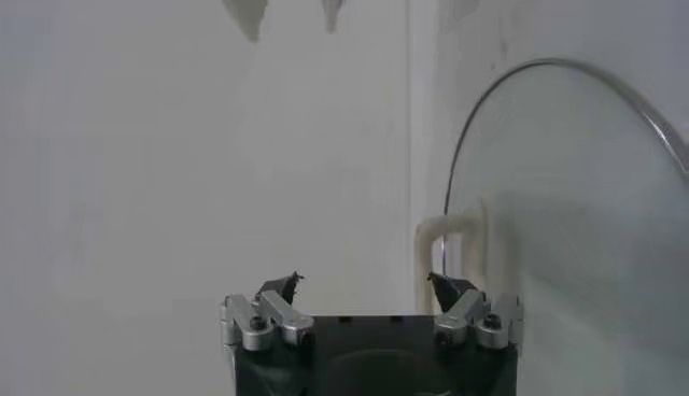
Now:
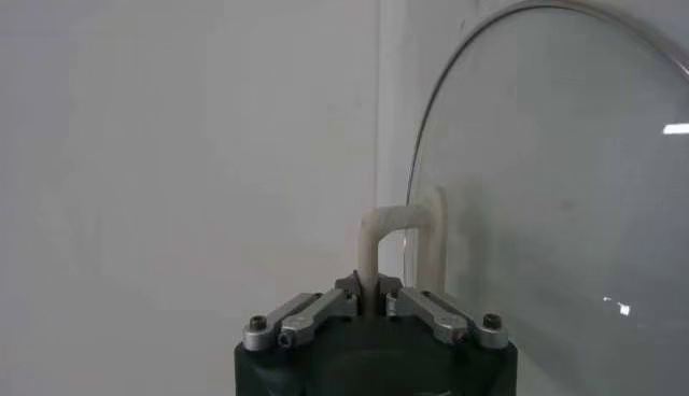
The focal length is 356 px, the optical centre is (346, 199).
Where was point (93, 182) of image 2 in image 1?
[163, 201]
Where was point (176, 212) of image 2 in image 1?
[233, 226]
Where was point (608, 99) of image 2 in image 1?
[609, 135]
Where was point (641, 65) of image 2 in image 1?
[629, 113]
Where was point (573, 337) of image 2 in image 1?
[592, 313]
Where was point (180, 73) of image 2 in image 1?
[238, 105]
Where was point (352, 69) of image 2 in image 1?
[388, 96]
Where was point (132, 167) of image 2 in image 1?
[197, 187]
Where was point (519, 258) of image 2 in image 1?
[547, 256]
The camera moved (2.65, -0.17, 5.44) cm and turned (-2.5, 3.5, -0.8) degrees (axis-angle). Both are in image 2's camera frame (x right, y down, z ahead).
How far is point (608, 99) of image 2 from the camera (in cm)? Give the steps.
Match in image 1: (609, 135)
Lens distortion: small
With the camera's turn undone = (609, 135) rotated by (2.5, -3.5, 0.8) degrees = (580, 125)
Shift in x = 580 - 608 = -28 px
Pixels from centre = 580 - 346 = 234 px
Depth = (focal length · move right - pixels from centre · move ahead) / shift = (356 · 2.65 - 234 · 5.44) / (-28) = (943.4 - 1272.96) / (-28) = -329.56 / (-28) = 11.8 cm
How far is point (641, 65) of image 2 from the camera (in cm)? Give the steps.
Match in image 1: (629, 113)
Lens distortion: small
With the camera's turn undone = (629, 113) rotated by (2.5, -3.5, 0.8) degrees = (599, 104)
Shift in x = 599 - 641 = -42 px
Pixels from centre = 599 - 346 = 253 px
Depth = (focal length · move right - pixels from centre · move ahead) / shift = (356 · 2.65 - 253 · 5.44) / (-42) = (943.4 - 1376.32) / (-42) = -432.92 / (-42) = 10.3 cm
